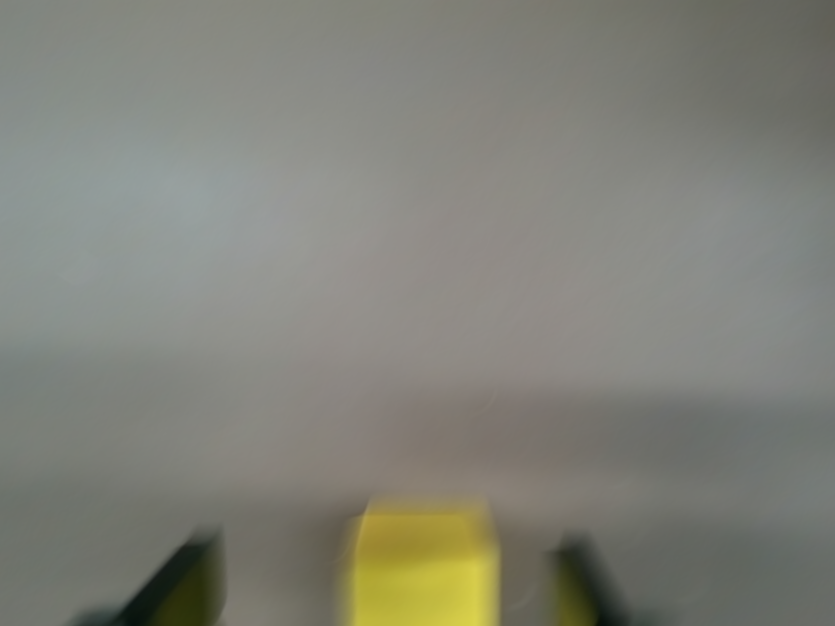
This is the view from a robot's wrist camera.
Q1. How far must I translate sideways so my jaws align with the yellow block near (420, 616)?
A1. Looks like 0.8cm to the right.

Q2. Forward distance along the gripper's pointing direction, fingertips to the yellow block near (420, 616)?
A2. It's 2.9cm.

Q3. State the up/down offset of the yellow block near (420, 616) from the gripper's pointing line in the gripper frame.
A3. Move 3.7cm down.

